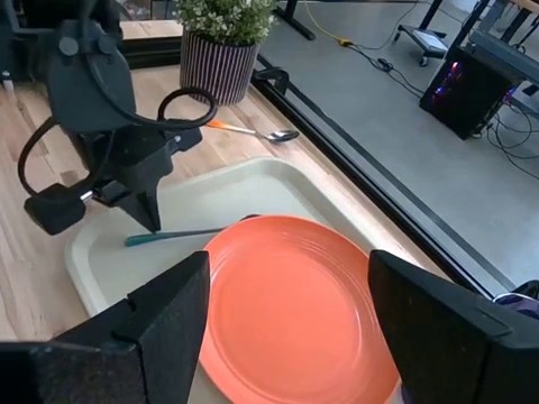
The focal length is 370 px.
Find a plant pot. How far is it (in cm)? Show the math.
Position in the image: (216, 63)
Opposite edges: (181, 64), (250, 76)
Apparent size = sqrt((250 - 181)^2 + (76 - 64)^2) = 70 px
Physical size: about 13.3 cm
Distance from the camera = focal length * physical size / apparent size = 370 * 13.3 / 70 = 70.3 cm
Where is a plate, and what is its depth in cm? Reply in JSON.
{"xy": [293, 349], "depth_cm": 41.1}
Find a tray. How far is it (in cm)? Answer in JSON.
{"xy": [261, 186], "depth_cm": 58.0}
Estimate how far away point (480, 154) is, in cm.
298.7
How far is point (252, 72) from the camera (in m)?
0.72
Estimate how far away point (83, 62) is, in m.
0.28
